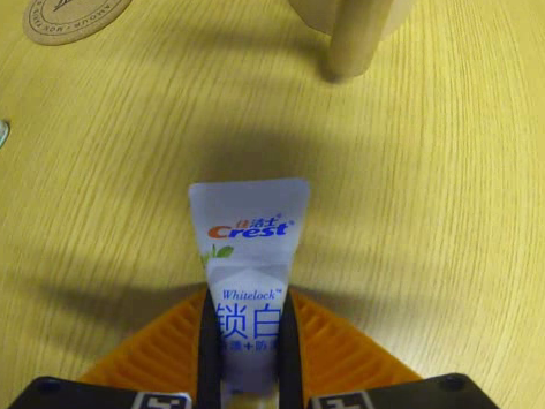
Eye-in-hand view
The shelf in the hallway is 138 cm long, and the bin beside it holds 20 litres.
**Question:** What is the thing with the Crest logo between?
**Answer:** It is between the two jaws of my gripper.

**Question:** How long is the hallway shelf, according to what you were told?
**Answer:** The hallway shelf is 138 cm long.

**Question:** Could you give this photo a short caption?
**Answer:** Gripper holding Crest toothpaste

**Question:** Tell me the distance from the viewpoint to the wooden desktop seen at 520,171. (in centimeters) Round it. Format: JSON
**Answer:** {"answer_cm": 17}

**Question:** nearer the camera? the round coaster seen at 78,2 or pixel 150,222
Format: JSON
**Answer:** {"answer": "pixel 150,222"}

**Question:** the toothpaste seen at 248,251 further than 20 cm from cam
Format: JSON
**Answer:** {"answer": false}

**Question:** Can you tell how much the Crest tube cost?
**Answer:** No, I can't tell its price from the photo.

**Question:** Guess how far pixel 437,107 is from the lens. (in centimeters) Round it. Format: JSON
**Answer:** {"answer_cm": 18}

